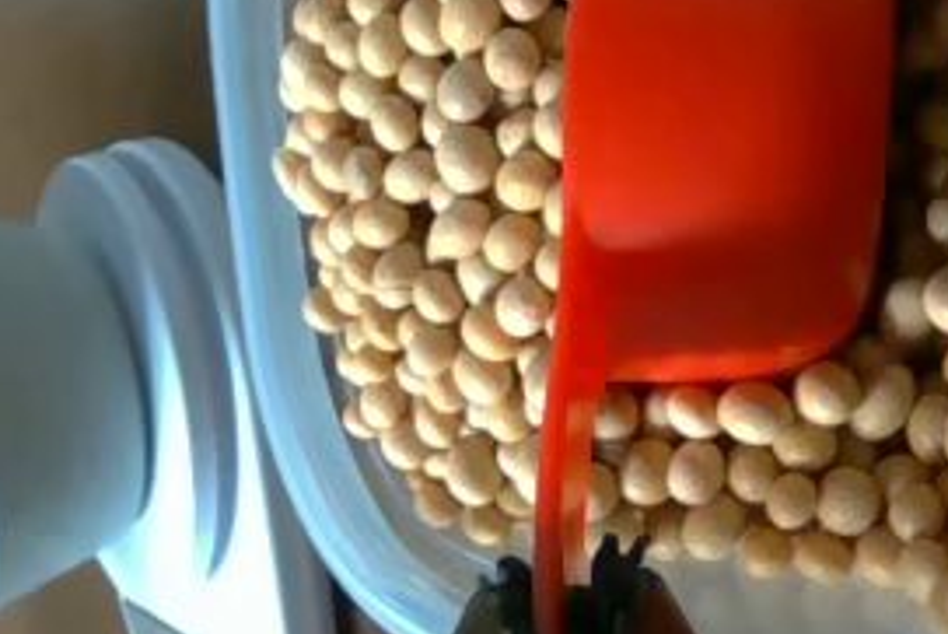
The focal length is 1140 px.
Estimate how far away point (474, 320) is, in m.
0.14
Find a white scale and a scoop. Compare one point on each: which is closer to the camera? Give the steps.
White scale: at (211, 565), depth ≈ 32.5 cm
Scoop: at (732, 29), depth ≈ 10.2 cm
Compare the depths: 10.2 < 32.5
Closer: scoop
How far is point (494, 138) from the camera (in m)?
0.13
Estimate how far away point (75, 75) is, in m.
0.46
